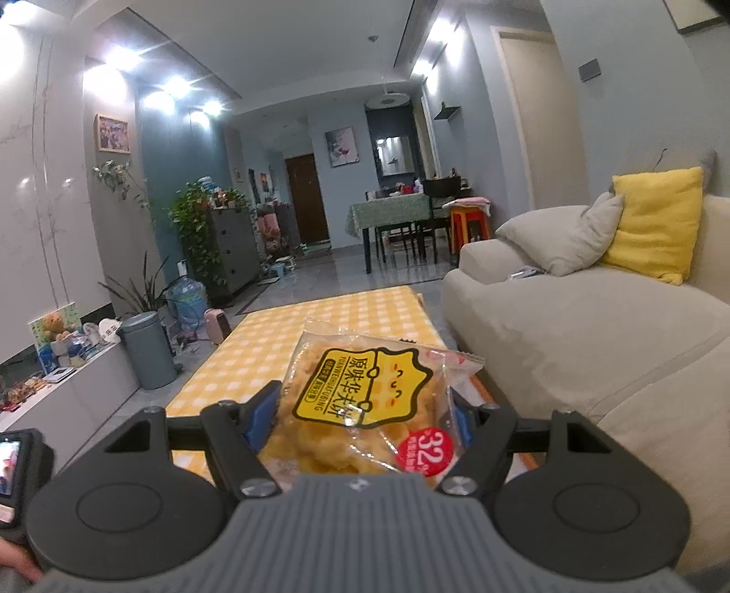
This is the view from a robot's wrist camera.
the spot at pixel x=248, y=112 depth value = 397.6 centimetres
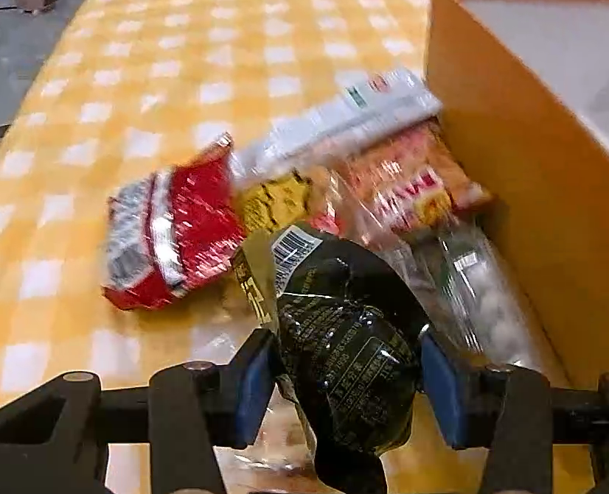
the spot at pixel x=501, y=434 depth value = 7.6 centimetres
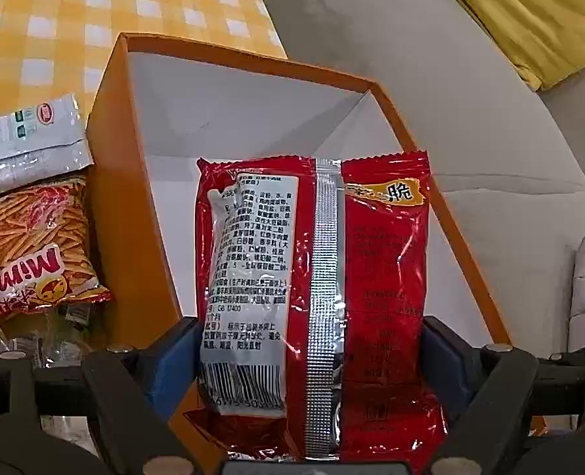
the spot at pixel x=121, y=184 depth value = 23.8 centimetres
